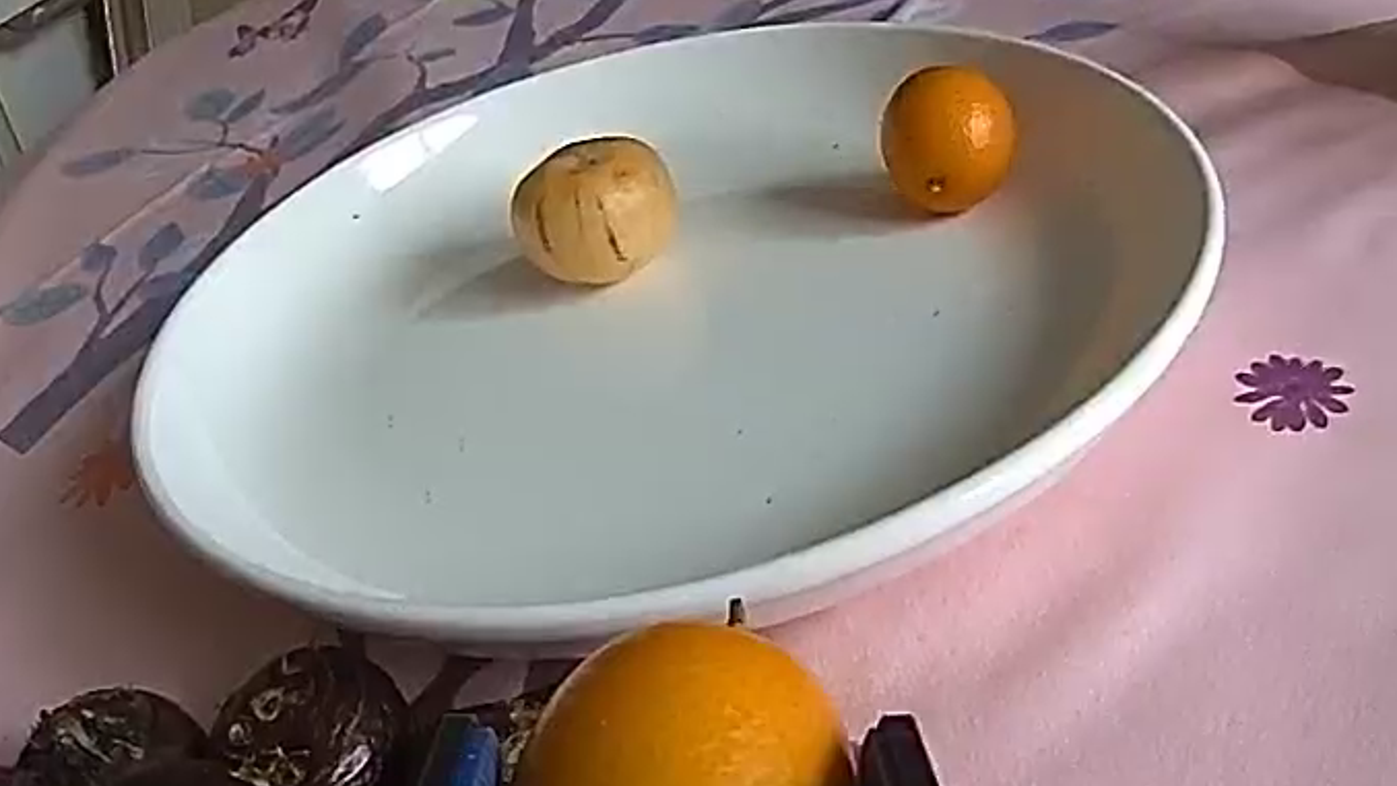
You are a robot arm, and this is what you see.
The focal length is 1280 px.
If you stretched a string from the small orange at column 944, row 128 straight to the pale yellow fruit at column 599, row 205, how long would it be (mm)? 89 mm
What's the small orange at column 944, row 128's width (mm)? 35 mm
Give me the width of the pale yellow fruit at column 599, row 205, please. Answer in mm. 41 mm
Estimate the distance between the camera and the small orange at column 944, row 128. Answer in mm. 310 mm
